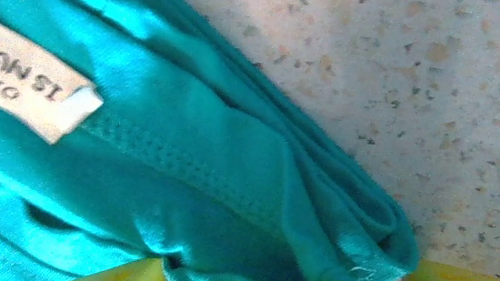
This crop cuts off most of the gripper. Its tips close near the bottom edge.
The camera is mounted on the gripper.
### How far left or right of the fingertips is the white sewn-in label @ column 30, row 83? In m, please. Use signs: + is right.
-0.058

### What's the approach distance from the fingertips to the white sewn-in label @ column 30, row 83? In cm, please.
1.1

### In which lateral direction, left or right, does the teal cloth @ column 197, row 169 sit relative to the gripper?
left

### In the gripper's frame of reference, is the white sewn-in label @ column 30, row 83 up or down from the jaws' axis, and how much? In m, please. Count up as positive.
0.049

